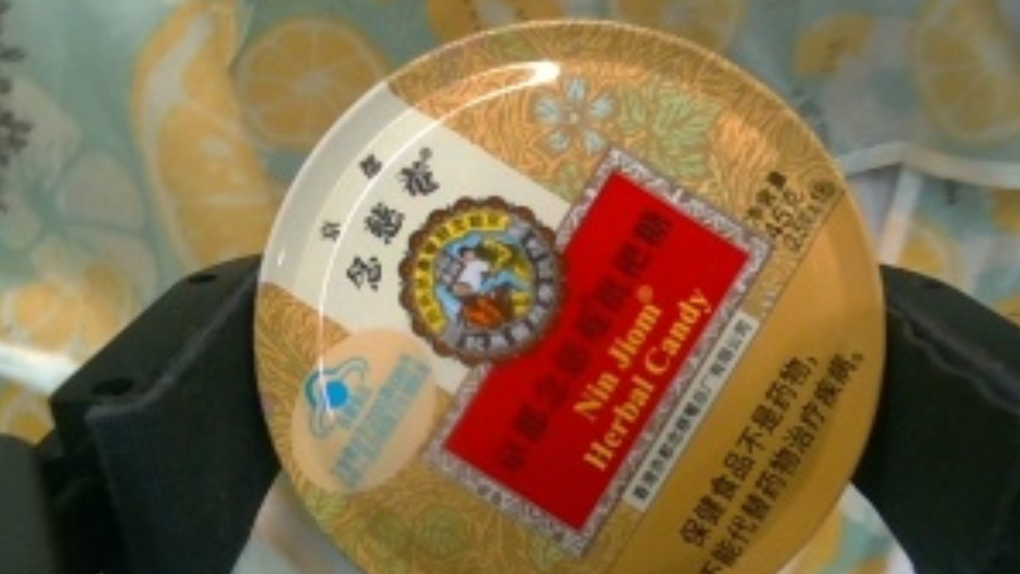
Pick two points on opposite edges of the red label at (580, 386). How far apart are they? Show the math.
True size ≈ 3.3 cm
Opposite edges: (516, 491), (685, 216)
Size in the image = √((685 - 516)² + (491 - 216)²) = 323 px
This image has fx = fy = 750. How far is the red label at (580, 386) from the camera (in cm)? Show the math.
Depth = focal length × true size / size in the image = 750 × 3.3 / 323 = 7.7 cm
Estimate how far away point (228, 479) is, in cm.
7.8
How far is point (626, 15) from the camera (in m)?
0.264
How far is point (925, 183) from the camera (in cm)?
25.1
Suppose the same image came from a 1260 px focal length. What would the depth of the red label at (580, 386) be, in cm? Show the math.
Depth = focal length × true size / size in the image = 1260 × 3.3 / 323 = 12.9 cm
